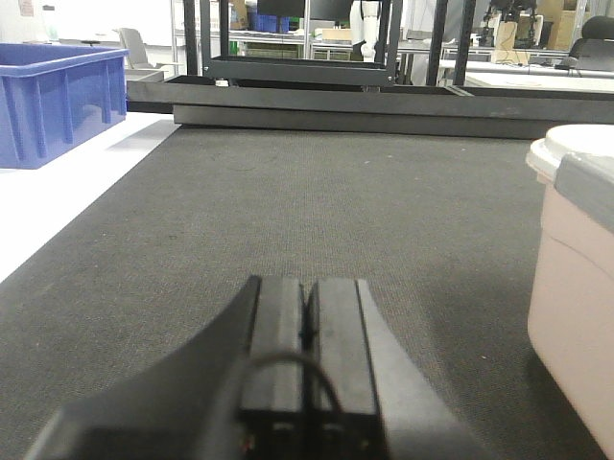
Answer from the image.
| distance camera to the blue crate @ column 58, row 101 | 31 inches |
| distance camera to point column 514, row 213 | 23 inches |
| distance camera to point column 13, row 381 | 11 inches |
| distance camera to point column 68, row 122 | 31 inches |
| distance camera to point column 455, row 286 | 17 inches |
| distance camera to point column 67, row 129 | 31 inches |
